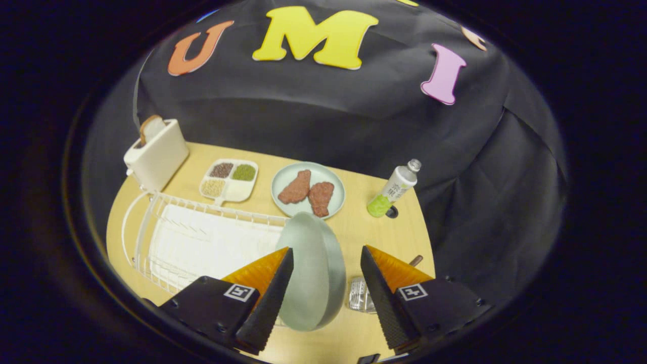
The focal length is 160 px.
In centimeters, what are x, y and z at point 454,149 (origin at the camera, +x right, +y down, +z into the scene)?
(57.6, -19.2, 55.4)

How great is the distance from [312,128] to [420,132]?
0.41 metres

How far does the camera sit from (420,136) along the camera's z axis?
533 mm

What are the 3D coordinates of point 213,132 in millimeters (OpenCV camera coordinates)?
(-463, -251, 496)

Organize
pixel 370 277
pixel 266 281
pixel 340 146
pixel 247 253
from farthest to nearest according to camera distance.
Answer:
pixel 340 146, pixel 247 253, pixel 370 277, pixel 266 281

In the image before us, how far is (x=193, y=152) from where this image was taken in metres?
0.46

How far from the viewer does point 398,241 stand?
0.41 metres

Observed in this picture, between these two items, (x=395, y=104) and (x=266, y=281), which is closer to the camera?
(x=266, y=281)

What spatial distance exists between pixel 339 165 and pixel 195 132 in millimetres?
656

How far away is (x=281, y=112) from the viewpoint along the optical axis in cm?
47.4

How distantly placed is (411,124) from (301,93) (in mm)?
402

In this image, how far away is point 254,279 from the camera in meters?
0.08

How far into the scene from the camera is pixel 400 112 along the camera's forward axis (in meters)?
0.47

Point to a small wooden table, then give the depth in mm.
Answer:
(353, 233), 408 mm

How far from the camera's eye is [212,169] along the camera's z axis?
42.4cm

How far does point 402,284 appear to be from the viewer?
0.07m

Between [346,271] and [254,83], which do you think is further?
[254,83]

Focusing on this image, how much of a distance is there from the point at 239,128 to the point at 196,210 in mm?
370
